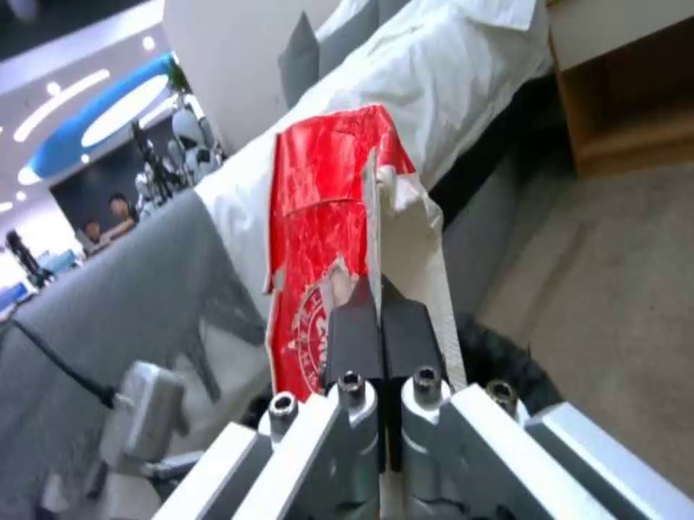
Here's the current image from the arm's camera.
For the surface at (530,178) and the surface at (603,331), which is farther from the camera?
The surface at (530,178).
Is the gap between the camera and the surface at (207,373) smaller than 100 centimeters?
Yes.
Does the surface at (555,93) lie farther from the camera than the surface at (239,220)?
Yes.
the surface at (425,115) further from lens than the surface at (243,194)
Yes.
Now find how far the surface at (555,93) is from the surface at (530,178). Use cm.
Around 25.0 centimeters.
